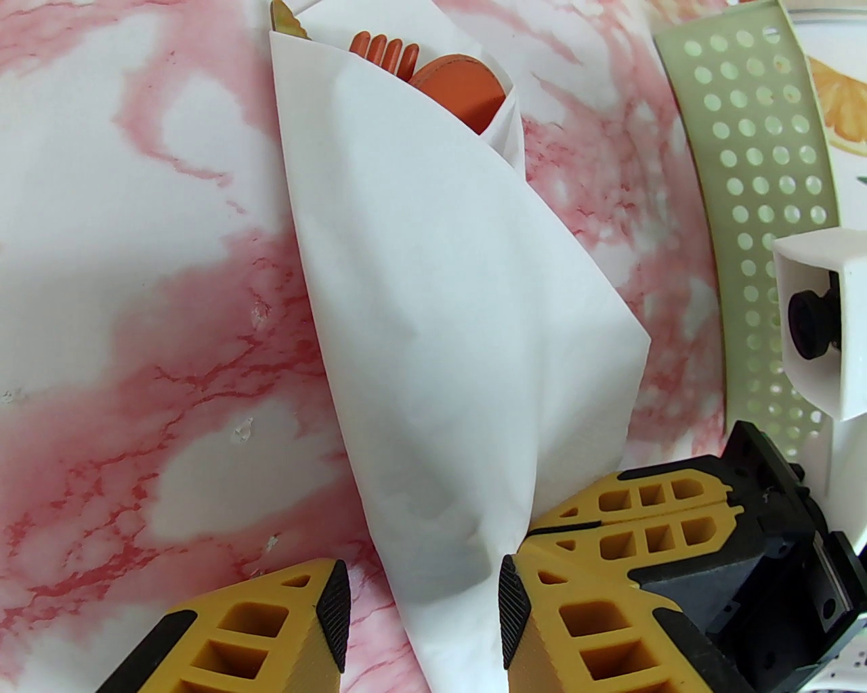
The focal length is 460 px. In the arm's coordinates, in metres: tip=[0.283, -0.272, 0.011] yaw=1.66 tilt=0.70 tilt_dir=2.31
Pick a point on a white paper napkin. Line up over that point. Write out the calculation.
White paper napkin: at (440, 305)
Spot straight below the gripper: (398, 559)
Gap right in the image ≈ 0.001 m
Gap up in the image ≈ 0.054 m
Image right, in the arm's axes = (cos(yaw), sin(yaw)) = (cos(1.66), sin(1.66)) = (-0.089, 0.996)
Image up, in the arm's axes = (-sin(yaw), cos(yaw)) = (-0.996, -0.089)
Move = gap right × image right + gap up × image up = 0.001 × (-0.089, 0.996) + 0.054 × (-0.996, -0.089) = (-0.054, -0.004) m
Target = tip + move = (0.283, -0.272) + (-0.054, -0.004) = (0.229, -0.276) m
Length of the move = √((-0.054)² + (-0.004)²) = 0.054 m
Lined up to begin with (within 0.02 m)? 0.054 ≥ 0.02, so no
